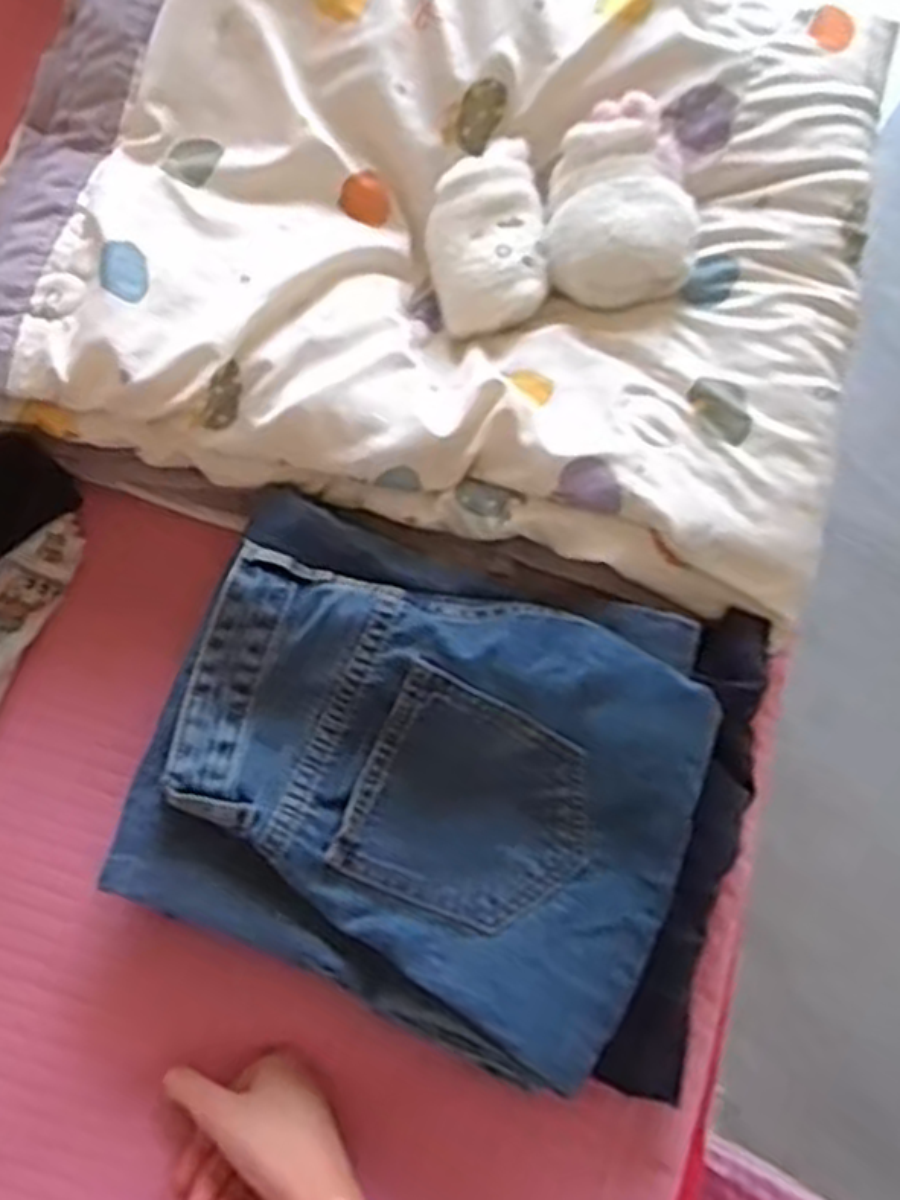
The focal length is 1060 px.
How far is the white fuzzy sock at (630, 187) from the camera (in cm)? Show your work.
Edges: (624, 94), (624, 309)
True size ~ 13.0 cm
Size in pixels = 309 - 94 = 215 px
Distance = focal length * true size / size in pixels = 1060 * 13.0 / 215 = 64.1 cm
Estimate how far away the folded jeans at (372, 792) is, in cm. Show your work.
Edges: (178, 674), (675, 891)
True size ~ 29.5 cm
Size in pixels = sqrt((675 - 178)**2 + (891 - 674)**2) = 542 px
Distance = focal length * true size / size in pixels = 1060 * 29.5 / 542 = 57.7 cm
